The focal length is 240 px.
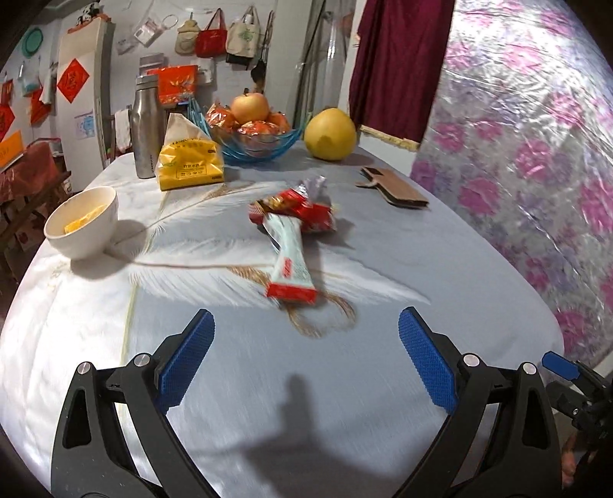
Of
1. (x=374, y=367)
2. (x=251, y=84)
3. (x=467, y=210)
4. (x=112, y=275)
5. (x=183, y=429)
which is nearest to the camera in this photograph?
(x=183, y=429)

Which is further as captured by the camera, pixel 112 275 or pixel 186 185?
pixel 186 185

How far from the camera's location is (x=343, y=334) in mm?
192

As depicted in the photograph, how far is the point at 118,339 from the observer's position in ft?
0.474

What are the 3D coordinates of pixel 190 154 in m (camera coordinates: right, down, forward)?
(-0.207, -0.160, 0.357)

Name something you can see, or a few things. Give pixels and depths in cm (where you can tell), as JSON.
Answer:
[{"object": "yellow bag", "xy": [190, 161], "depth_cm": 36.1}, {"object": "steel bottle", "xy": [145, 128], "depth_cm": 33.4}, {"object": "flowered plastic-wrapped mattress", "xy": [536, 153]}, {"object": "pomelo", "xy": [330, 132], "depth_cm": 49.6}, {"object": "white bowl", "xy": [82, 222]}, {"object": "blue fruit bowl", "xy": [257, 142], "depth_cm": 42.3}]

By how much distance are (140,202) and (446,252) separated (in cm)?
48.8

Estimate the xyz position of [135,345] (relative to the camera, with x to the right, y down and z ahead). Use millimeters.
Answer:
(-145, 84, 146)

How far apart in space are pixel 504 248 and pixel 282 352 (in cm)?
57.3

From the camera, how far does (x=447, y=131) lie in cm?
54.3

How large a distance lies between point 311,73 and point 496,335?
7.879ft

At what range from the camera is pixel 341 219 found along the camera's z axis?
0.341m

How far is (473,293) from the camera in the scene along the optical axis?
0.248 metres

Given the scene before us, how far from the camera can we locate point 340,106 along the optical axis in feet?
3.871

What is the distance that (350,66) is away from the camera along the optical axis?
3.300 feet

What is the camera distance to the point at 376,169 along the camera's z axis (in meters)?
0.508

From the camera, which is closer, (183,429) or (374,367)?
(183,429)

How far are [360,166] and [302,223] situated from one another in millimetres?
365
